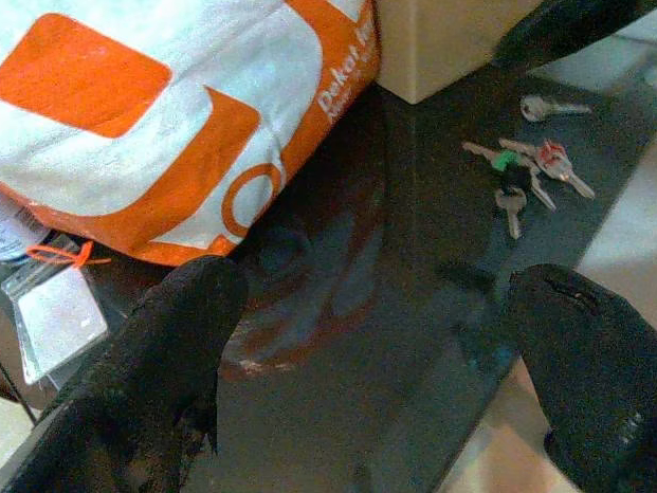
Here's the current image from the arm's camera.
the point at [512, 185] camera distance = 32cm.
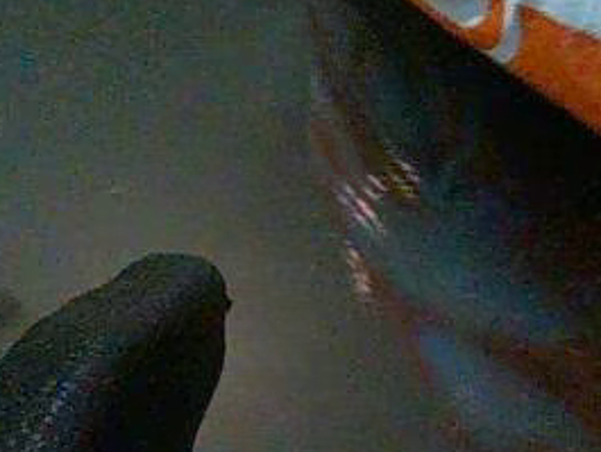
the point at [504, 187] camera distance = 28cm.
